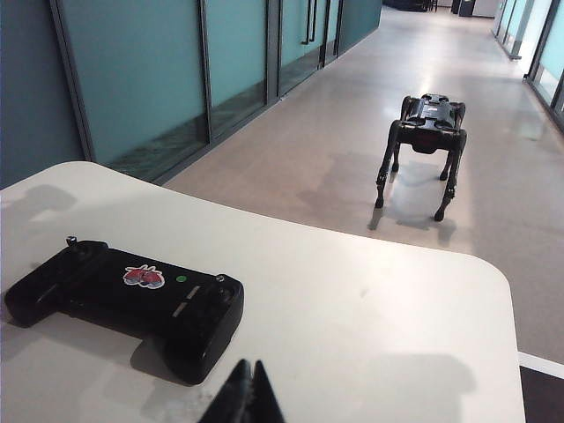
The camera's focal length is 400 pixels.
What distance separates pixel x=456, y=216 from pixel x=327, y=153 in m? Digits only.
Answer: 0.93
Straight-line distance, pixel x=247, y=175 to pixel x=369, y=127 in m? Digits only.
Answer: 1.24
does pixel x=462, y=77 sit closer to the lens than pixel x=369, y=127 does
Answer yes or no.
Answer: No
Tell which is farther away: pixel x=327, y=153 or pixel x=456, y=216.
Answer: pixel x=327, y=153
